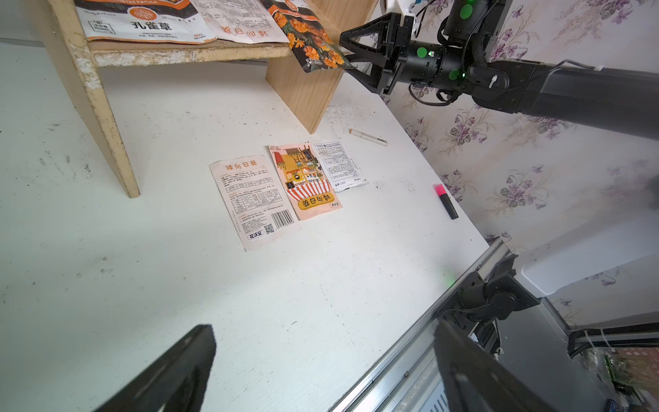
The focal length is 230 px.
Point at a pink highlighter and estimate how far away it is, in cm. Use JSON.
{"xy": [446, 202], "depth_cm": 68.5}
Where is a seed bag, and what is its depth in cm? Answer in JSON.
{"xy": [310, 39], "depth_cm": 35.2}
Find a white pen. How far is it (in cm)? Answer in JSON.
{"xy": [369, 137], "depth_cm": 68.6}
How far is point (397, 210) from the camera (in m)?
0.59
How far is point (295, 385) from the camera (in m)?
0.32
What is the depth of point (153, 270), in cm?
31.6
